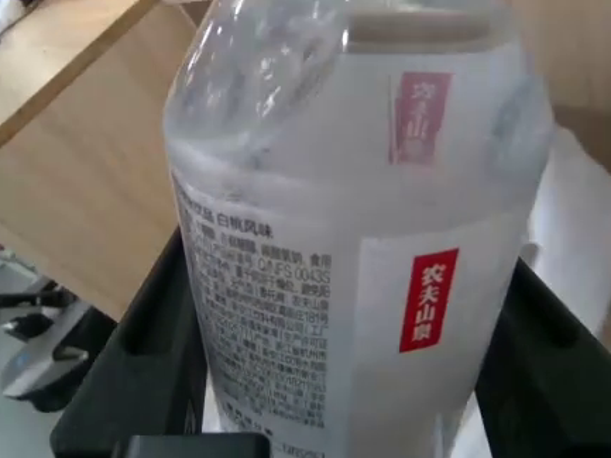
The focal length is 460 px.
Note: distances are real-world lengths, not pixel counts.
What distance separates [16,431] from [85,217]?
1.631 meters

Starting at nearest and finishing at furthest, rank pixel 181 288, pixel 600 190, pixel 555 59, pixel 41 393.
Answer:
pixel 181 288 < pixel 600 190 < pixel 555 59 < pixel 41 393

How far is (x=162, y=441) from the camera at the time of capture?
6.3 centimetres

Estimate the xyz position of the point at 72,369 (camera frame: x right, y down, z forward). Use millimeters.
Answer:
(-836, 506, 1605)

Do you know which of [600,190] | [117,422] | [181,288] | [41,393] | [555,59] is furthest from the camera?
[41,393]

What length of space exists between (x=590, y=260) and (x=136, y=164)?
19.80 inches

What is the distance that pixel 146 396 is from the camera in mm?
74

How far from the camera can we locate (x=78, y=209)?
565 mm

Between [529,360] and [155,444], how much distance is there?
0.207ft

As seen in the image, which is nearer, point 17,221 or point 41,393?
point 17,221

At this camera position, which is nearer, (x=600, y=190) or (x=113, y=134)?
(x=600, y=190)

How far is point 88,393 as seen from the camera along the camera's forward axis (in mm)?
75

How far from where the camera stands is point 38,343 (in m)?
1.621

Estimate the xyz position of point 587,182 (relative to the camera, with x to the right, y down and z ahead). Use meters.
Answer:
(0.181, -0.030, 0.305)

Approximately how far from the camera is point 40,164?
1.713ft

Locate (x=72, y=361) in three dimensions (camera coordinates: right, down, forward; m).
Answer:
(-0.834, 0.475, 1.603)

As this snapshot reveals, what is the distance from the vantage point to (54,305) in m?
1.747

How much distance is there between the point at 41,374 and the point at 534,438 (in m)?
1.805

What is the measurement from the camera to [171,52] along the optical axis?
0.562 metres

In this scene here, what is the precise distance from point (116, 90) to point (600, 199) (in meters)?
0.502

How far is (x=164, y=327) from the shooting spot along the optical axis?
0.090 metres

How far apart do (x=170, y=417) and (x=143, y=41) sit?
22.16 inches

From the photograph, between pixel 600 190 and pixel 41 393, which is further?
pixel 41 393
